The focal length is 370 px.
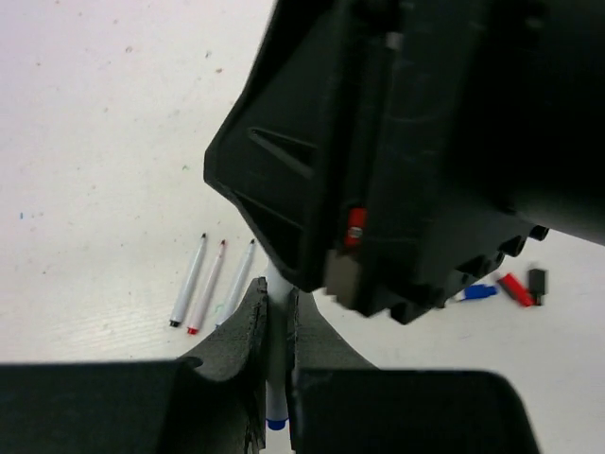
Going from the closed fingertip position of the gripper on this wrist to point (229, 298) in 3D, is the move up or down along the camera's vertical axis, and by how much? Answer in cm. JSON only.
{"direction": "down", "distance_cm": 3.8}

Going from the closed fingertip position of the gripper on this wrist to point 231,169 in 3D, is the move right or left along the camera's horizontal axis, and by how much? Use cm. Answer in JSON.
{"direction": "left", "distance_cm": 1.8}

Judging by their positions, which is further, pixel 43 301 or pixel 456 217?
pixel 43 301

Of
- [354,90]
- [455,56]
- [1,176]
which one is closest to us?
[455,56]

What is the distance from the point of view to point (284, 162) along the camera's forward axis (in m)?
0.10

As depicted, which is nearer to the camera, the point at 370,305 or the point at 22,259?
the point at 370,305

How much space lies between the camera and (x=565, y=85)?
0.150 ft

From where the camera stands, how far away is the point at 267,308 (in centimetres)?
11.4

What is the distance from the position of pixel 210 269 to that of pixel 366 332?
156 millimetres

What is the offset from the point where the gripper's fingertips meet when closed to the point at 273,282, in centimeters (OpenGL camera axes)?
(-0.3, 0.8, 3.0)

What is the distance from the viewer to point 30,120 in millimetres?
390

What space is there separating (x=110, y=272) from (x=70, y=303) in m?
0.04

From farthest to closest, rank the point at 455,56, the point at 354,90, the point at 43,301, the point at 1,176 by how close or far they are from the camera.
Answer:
the point at 1,176
the point at 43,301
the point at 354,90
the point at 455,56

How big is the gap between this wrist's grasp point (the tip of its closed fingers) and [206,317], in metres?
0.21

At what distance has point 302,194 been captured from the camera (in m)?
0.10

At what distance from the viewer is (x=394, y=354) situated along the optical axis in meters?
0.33

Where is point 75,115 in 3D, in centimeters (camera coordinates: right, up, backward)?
(-25.3, 12.4, -39.5)

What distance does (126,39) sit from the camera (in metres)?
0.44

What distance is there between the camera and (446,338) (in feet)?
1.11

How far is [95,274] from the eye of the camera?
0.34 meters

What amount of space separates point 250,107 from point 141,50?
0.41 metres

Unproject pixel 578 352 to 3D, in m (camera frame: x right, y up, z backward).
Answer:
(0.252, -0.114, -0.341)

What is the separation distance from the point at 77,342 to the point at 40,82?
11.62 inches

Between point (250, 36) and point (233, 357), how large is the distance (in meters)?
0.46

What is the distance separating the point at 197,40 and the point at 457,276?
18.43 inches

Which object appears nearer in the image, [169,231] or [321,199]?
[321,199]

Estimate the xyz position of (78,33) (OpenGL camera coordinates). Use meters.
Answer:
(-0.274, 0.235, -0.435)
